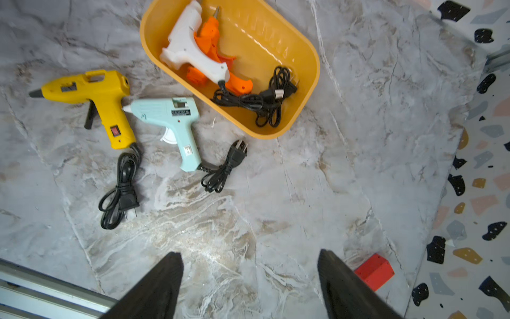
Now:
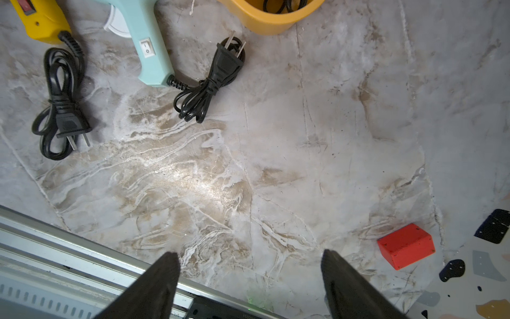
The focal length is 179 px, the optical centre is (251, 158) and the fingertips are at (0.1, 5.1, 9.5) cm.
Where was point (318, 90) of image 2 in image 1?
[293, 164]
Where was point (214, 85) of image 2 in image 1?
[229, 169]
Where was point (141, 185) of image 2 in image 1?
[171, 244]
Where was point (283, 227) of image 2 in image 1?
[281, 268]
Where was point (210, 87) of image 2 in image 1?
[226, 170]
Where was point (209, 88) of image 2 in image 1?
[226, 171]
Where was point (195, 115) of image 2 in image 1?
[216, 188]
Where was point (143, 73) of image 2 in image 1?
[184, 165]
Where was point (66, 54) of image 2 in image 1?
[134, 156]
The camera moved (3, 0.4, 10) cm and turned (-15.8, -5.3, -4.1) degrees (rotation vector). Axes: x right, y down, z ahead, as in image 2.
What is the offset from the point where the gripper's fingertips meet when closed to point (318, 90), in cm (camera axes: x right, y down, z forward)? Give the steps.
Match in image 1: (293, 164)
Lens distortion: small, but non-square pixels can throw off triangulation
Estimated depth ≈ 21.1 cm
Right of the camera ≈ 7.9 cm
Down from the camera ≈ -7.5 cm
From the fingertips = (right, down, depth) − fingertips = (7.9, -7.5, 21.1) − (0.1, 5.1, 9.5) = (7.8, -12.6, 11.6) cm
Between the fingers? no
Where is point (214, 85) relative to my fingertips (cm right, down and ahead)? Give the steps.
Match in image 1: (229, 169)
Lens distortion: small
Corrected for the turn = (229, 169) rotated by (15.8, 5.3, 4.1) degrees = (247, 118)
Parallax in x = 247 − 214 = 33 px
Pixels from centre = 247 − 251 = -4 px
Depth = (focal length × move right − pixels from centre × move ahead) / parallax = (179 × 3 − (-4) × 10) / 33 = (537 − (-40)) / 33 = 577 / 33 = 17.5 cm
Right of the camera ≈ -3.6 cm
Down from the camera ≈ -6.7 cm
From the fingertips = (right, down, depth) − fingertips = (-3.6, -6.7, 17.5) − (0.1, 5.1, 9.5) = (-3.7, -11.8, 8.0) cm
Between the fingers? no
